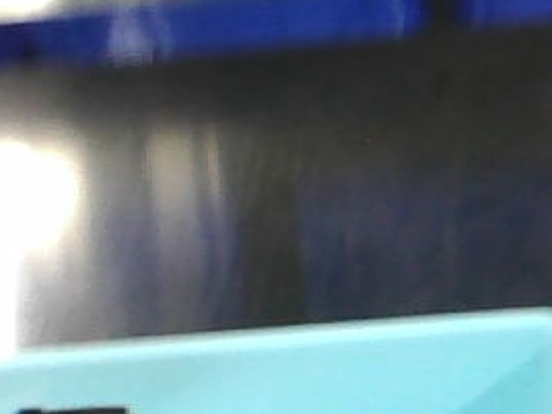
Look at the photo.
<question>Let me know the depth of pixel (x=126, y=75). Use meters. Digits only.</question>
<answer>0.526</answer>
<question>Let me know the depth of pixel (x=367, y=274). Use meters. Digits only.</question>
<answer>0.411</answer>
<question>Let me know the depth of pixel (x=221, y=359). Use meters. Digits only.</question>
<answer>0.285</answer>
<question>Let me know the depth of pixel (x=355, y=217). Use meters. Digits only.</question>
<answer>0.433</answer>
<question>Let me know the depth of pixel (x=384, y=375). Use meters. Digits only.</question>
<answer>0.291</answer>
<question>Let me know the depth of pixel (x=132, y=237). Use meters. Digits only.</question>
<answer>0.450</answer>
